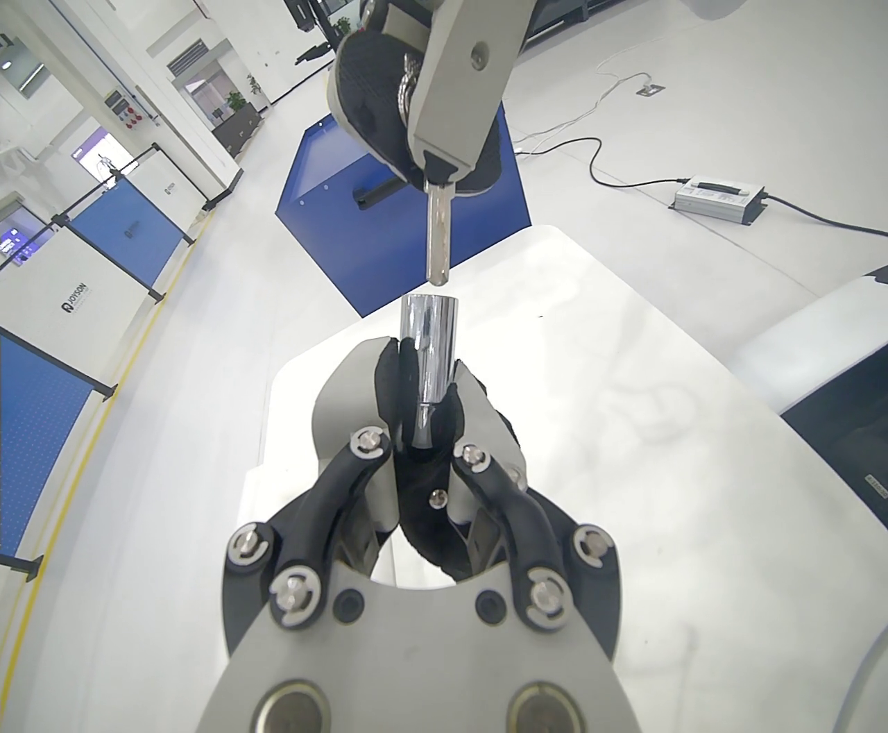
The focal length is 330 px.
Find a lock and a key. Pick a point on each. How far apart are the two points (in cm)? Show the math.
Lock: pixel (427, 348), depth ~ 11.0 cm
Key: pixel (438, 236), depth ~ 11.0 cm
Difference across the image ~ 3.7 cm
Depth difference = 11.0 - 11.0 = 0.0 cm
Total distance = sqrt(difference across the image**2 + depth difference**2) = sqrt(3.7**2 + 0.0**2) = 3.7 cm
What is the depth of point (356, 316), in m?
1.76
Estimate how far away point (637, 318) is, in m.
0.39
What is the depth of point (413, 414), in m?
0.11
